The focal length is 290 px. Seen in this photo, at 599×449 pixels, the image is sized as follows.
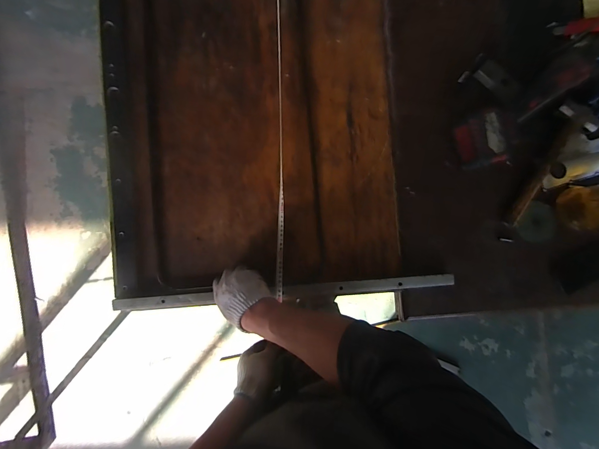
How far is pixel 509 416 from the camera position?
1.46 meters

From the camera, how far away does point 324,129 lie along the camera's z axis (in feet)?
2.19

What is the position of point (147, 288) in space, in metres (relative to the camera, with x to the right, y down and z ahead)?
(-0.334, 0.141, 0.631)

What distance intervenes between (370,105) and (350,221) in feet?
0.90

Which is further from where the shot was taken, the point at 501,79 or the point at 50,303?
the point at 50,303

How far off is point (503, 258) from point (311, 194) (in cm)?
46.5

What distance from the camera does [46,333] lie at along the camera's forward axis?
4.486 feet

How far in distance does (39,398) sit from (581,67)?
2.37 m

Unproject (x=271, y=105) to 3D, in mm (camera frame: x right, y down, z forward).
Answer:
(-63, -270, 655)

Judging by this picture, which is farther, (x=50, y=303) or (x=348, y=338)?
(x=50, y=303)

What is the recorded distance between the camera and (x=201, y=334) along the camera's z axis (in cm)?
139.7

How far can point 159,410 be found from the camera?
138.2 cm

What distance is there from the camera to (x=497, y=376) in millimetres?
1440

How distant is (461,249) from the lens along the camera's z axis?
0.67 meters

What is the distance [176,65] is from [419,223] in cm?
66.5

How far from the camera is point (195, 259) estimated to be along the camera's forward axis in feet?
2.11

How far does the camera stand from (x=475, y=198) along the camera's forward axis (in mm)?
660

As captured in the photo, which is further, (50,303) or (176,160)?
(50,303)

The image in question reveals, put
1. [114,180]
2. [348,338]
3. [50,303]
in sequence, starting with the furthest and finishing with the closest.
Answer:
[50,303] → [114,180] → [348,338]

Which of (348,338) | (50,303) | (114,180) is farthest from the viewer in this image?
(50,303)

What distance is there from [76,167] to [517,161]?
174.6 centimetres

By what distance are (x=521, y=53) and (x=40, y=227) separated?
1.92 meters

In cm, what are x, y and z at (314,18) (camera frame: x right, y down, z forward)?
(3.4, -47.7, 66.4)
